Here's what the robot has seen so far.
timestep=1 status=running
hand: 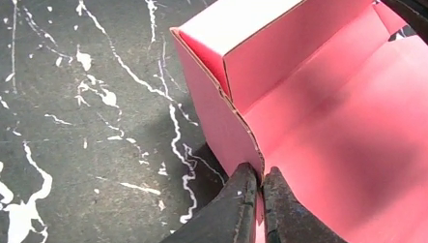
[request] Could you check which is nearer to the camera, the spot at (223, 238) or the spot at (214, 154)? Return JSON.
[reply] {"value": "spot at (223, 238)"}
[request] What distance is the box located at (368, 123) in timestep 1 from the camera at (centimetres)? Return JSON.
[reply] {"value_cm": 22.1}
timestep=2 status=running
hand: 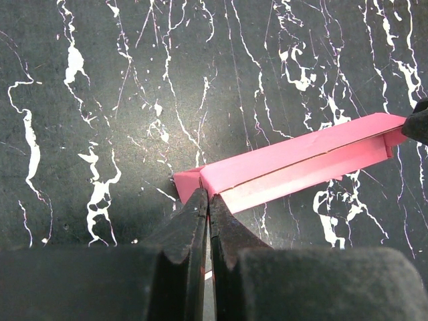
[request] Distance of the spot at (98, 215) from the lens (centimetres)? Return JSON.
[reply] {"value_cm": 20.8}
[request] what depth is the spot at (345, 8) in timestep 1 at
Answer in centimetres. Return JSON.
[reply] {"value_cm": 21.1}
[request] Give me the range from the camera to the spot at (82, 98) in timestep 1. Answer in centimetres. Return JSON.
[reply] {"value_cm": 20.0}
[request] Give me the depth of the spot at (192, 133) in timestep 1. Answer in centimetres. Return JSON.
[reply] {"value_cm": 20.5}
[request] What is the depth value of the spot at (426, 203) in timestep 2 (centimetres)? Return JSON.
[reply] {"value_cm": 29.4}
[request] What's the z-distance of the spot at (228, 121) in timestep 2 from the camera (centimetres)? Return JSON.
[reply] {"value_cm": 24.1}
